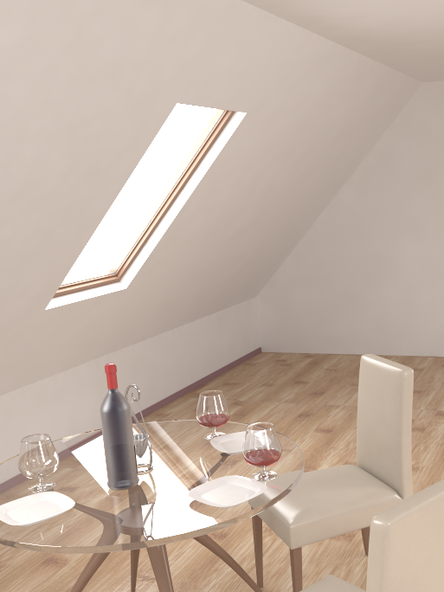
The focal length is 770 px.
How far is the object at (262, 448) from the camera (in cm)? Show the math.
Edges: (261, 422), (261, 481)
Real size ≈ 20.4 cm
Size in the image = 481 − 422 = 59 px
Depth = focal length × real size / size in the image = 770 × 20.4 / 59 = 266.2 cm
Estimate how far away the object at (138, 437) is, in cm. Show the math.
Edges: (131, 384), (146, 473)
Real size ≈ 32.8 cm
Size in the image = √((146 − 131)² + (473 − 384)²) = 90 px
Depth = focal length × real size / size in the image = 770 × 32.8 / 90 = 280.6 cm
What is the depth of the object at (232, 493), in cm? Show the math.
Edges: (188, 494), (266, 486)
Real size ≈ 25.7 cm
Size in the image = √((266 − 188)² + (494 − 486)²) = 78 px
Depth = focal length × real size / size in the image = 770 × 25.7 / 78 = 253.7 cm
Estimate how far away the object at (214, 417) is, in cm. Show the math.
Edges: (210, 390), (210, 439)
Real size ≈ 20.1 cm
Size in the image = 439 − 390 = 49 px
Depth = focal length × real size / size in the image = 770 × 20.1 / 49 = 315.9 cm
